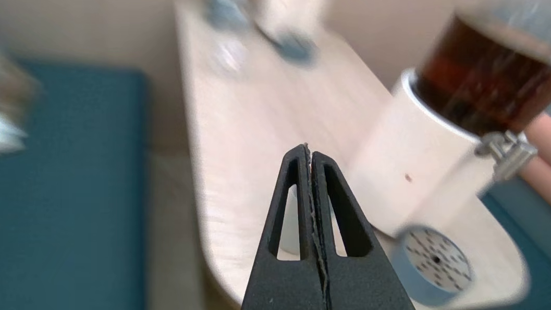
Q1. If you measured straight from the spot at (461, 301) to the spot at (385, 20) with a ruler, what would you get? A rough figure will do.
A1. 123 centimetres

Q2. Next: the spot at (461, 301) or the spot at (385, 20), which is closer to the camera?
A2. The spot at (461, 301)

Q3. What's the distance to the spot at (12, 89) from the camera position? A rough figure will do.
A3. 94 centimetres

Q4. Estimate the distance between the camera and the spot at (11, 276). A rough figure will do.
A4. 66 centimetres

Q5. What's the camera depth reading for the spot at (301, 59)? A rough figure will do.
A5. 112 centimetres

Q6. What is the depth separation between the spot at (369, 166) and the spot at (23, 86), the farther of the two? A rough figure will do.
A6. 38 centimetres

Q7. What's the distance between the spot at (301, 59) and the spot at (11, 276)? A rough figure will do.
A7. 94 centimetres

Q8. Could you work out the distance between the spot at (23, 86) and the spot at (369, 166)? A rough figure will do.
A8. 100 centimetres

